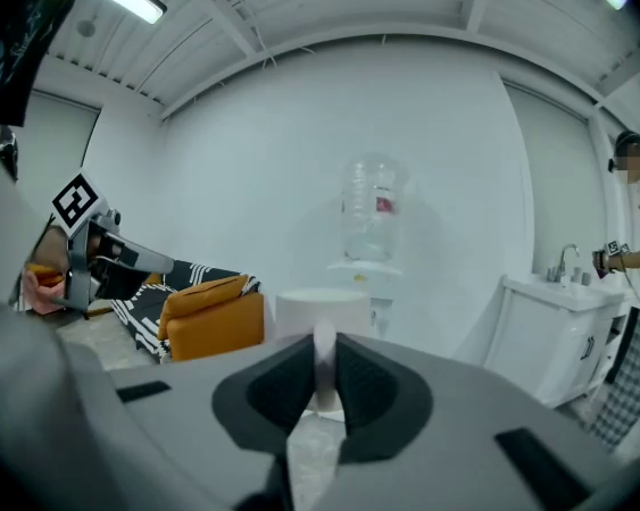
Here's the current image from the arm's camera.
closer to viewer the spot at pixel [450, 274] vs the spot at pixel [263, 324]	the spot at pixel [450, 274]
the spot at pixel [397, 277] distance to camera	59 cm
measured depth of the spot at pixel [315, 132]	105 cm
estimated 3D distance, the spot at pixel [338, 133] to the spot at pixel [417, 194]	66 cm
